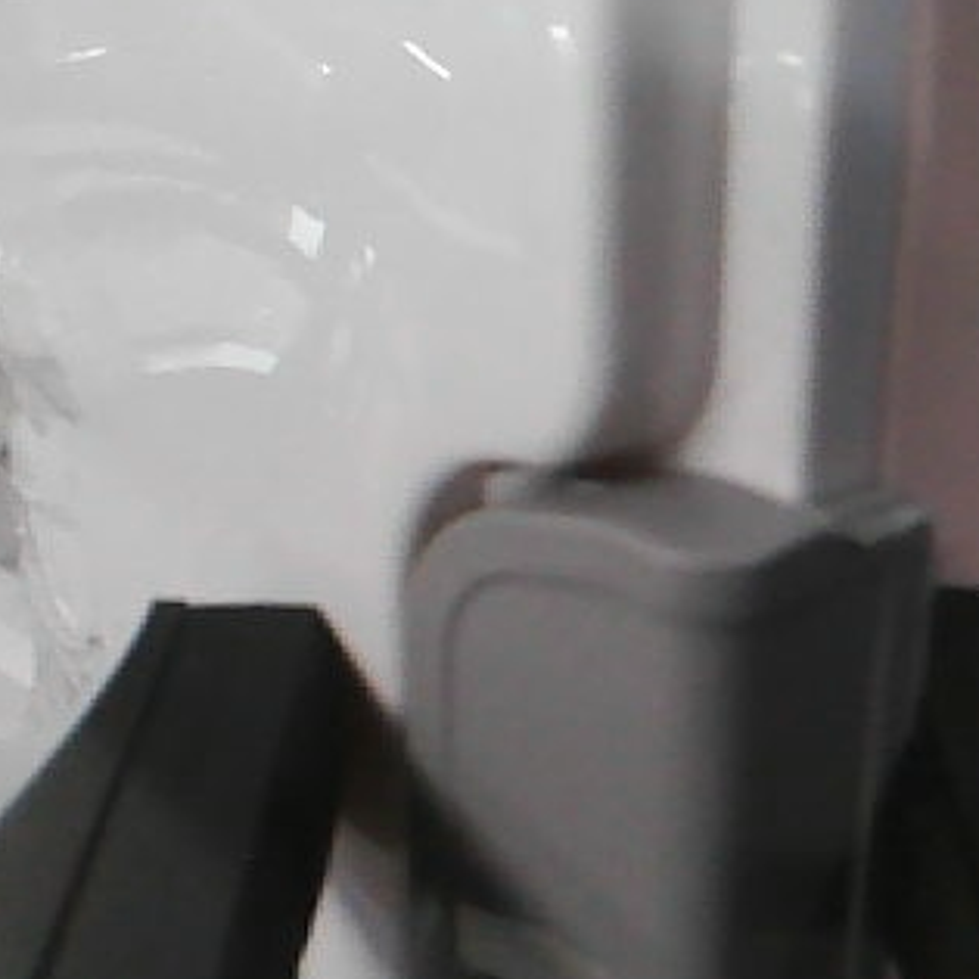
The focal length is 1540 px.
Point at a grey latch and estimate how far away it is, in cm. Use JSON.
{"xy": [657, 669], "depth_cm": 8.9}
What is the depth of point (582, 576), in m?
0.092
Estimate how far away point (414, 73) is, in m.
0.104
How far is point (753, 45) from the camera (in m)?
0.096
